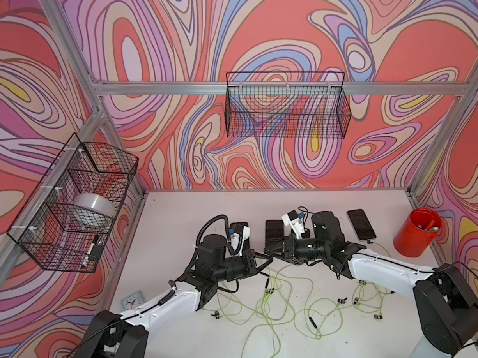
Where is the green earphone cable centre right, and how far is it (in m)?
(308, 308), 0.899 m
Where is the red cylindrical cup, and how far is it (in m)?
(421, 226), 1.013 m
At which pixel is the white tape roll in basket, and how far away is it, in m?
(97, 202), 0.753 m
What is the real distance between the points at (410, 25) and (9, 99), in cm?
102.5
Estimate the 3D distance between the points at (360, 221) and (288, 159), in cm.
37.8
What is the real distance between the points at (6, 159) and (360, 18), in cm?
94.8
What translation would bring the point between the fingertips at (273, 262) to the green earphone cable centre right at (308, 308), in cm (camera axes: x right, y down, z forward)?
11.3, 15.8, 8.5
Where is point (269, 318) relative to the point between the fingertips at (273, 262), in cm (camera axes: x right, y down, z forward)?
-1.0, 18.3, 6.6
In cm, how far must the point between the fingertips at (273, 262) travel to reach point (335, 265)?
19.9
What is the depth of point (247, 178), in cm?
121.9
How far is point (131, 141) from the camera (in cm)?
106.9
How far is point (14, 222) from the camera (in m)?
0.594
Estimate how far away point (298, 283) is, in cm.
95.6
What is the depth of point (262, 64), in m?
0.885
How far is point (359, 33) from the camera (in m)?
0.823
